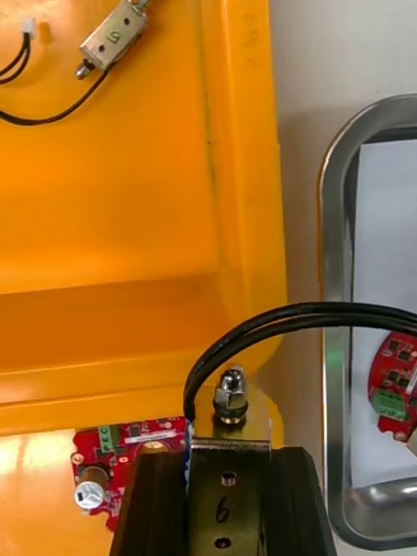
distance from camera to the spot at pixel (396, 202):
24.9 cm.
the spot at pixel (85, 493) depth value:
28.0 cm.
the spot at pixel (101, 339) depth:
21.8 cm.
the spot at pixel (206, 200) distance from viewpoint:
24.6 cm.
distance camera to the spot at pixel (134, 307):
24.0 cm.
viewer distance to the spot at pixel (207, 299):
23.8 cm.
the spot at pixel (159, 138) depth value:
23.2 cm.
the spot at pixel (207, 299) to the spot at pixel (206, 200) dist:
4.9 cm.
